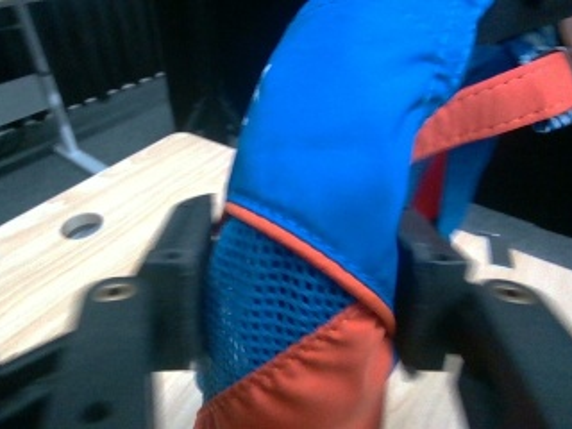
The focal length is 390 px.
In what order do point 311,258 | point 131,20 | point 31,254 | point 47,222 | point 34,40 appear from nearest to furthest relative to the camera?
1. point 311,258
2. point 31,254
3. point 47,222
4. point 34,40
5. point 131,20

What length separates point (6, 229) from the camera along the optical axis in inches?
17.72

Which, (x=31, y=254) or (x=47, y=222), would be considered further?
(x=47, y=222)

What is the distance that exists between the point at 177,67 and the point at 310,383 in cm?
156.9

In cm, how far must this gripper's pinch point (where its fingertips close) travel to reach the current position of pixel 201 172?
46.5

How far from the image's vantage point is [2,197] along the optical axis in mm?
1497

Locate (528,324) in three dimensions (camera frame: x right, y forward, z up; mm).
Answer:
(38, 64, -17)

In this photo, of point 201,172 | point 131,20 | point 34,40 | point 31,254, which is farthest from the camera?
point 131,20

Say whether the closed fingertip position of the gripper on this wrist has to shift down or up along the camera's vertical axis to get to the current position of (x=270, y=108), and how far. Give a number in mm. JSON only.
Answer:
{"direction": "up", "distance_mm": 33}

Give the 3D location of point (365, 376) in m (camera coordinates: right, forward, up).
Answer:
(0.016, 0.078, -0.032)

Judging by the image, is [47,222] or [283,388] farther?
[47,222]

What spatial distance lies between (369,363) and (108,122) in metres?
2.247

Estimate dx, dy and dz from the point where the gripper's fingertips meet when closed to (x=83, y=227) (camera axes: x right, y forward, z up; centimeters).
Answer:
(-24.9, 34.1, -0.9)

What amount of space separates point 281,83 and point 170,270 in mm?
51

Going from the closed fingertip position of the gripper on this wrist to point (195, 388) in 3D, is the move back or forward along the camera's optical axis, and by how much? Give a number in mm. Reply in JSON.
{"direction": "forward", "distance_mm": 191}

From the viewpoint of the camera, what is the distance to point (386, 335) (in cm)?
8.1

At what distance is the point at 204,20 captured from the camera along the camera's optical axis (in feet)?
4.333

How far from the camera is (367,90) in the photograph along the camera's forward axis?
3.45 inches

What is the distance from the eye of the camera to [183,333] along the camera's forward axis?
7.8cm

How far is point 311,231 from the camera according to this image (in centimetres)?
7.5

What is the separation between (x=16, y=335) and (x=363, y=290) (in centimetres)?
38.4

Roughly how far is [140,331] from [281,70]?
6.6cm

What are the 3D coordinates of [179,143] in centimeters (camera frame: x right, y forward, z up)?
(-17.4, 62.2, 11.5)

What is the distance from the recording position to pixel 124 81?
7.705ft

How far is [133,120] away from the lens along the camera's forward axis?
204.5 cm

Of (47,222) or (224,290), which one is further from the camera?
(47,222)

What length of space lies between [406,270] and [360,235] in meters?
0.014
